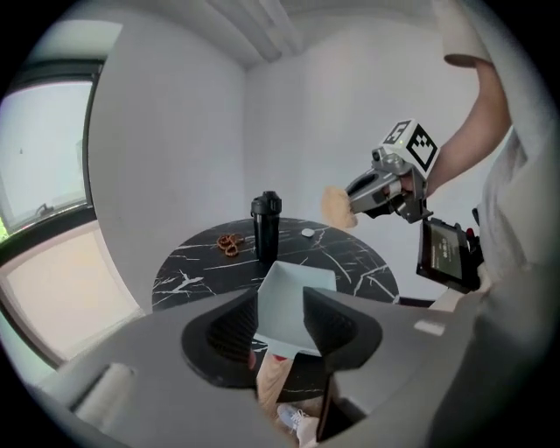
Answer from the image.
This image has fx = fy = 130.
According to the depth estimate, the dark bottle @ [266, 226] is 36.4 cm from the camera.
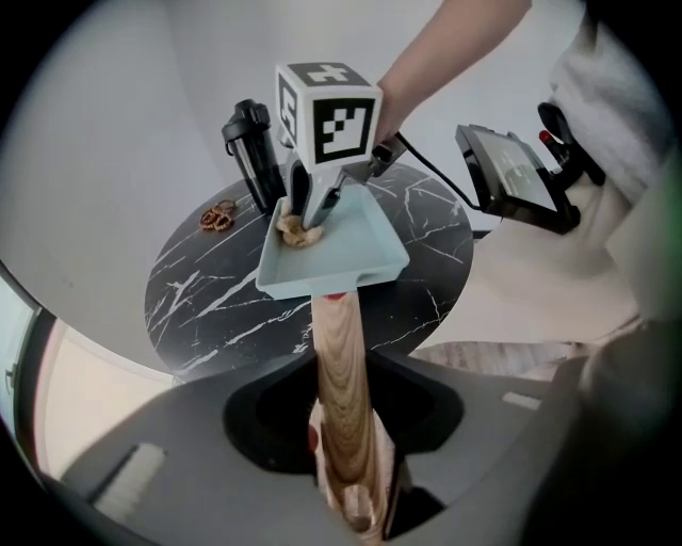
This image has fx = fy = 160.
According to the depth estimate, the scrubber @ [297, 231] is 22.7 cm from the camera.
